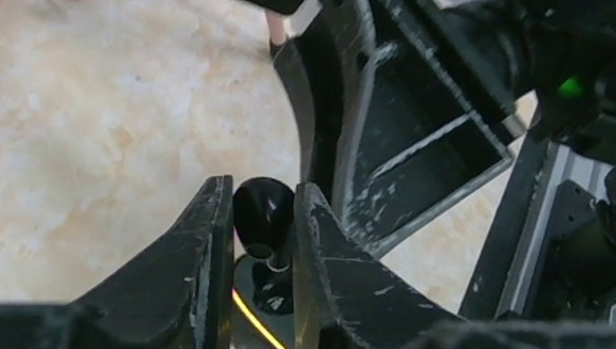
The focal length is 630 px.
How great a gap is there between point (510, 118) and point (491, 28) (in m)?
0.061

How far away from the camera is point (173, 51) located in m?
0.506

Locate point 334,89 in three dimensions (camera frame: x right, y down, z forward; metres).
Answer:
(0.011, -0.038, 0.277)

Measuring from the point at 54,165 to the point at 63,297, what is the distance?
0.091 m

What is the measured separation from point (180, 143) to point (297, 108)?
20.5 cm

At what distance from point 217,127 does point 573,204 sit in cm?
34.9

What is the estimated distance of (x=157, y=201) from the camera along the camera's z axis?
0.431 metres

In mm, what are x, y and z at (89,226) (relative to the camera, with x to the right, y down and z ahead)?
(-142, 33, 400)

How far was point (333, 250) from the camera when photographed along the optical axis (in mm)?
103

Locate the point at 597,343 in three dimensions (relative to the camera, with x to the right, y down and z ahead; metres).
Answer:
(0.015, 0.009, 0.035)

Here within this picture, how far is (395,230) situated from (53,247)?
25.1 cm

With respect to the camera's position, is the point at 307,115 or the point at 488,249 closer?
the point at 307,115

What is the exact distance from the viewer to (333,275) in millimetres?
92

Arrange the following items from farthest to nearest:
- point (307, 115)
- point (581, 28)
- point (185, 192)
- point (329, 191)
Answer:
point (185, 192)
point (581, 28)
point (307, 115)
point (329, 191)

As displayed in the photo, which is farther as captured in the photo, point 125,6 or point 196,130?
point 125,6

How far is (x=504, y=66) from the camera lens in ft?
0.946

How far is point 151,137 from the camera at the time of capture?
17.92 inches

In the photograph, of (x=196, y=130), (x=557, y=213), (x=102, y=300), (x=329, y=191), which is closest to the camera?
(x=102, y=300)

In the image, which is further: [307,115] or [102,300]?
[307,115]

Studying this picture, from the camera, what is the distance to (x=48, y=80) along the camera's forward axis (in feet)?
1.440

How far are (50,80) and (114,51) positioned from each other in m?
0.060

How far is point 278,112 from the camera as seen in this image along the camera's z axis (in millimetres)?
522

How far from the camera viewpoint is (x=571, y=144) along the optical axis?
0.342 metres
